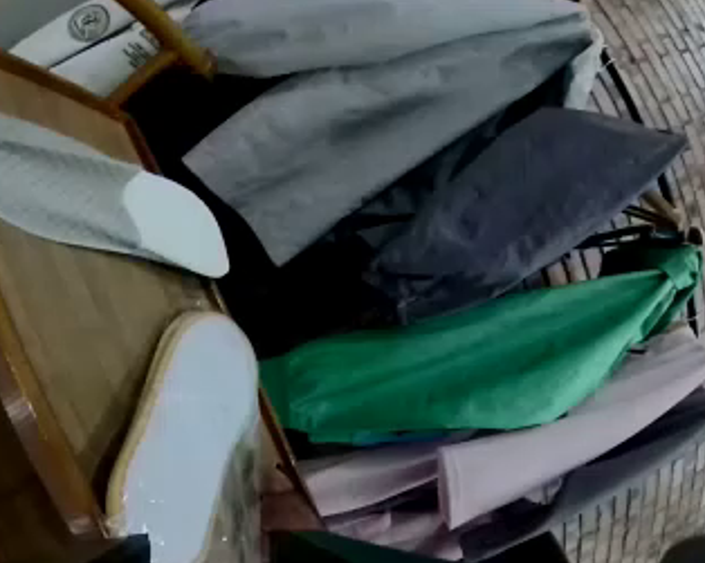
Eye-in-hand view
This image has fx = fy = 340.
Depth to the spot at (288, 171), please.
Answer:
The depth is 51.0 centimetres.
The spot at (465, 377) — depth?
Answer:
Somewhere near 43.0 centimetres.
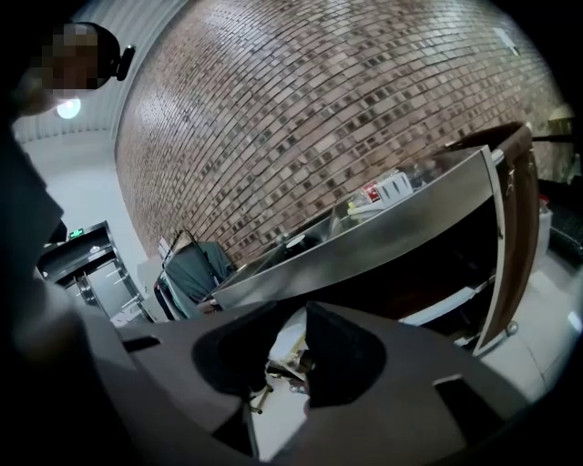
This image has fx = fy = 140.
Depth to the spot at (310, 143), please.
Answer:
The depth is 59.8 centimetres.
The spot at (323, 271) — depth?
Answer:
Somewhere near 22.9 centimetres.
